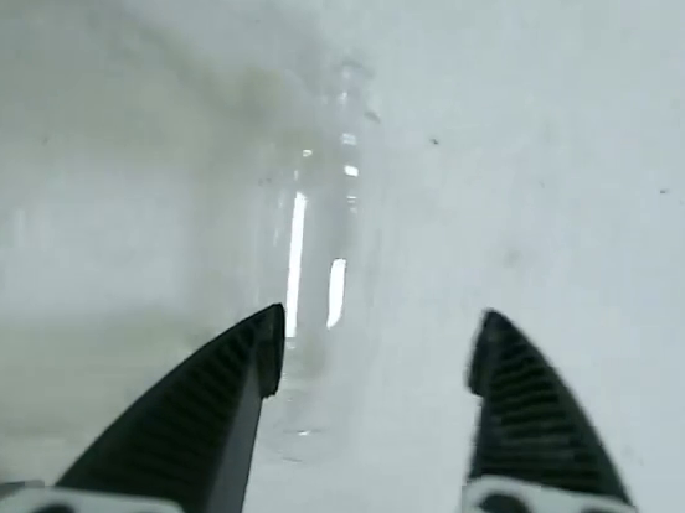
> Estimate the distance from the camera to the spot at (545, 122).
Approximately 188 millimetres
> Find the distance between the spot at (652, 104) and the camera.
Approximately 193 millimetres
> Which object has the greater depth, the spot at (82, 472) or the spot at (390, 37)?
The spot at (390, 37)
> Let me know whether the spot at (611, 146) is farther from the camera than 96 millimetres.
Yep
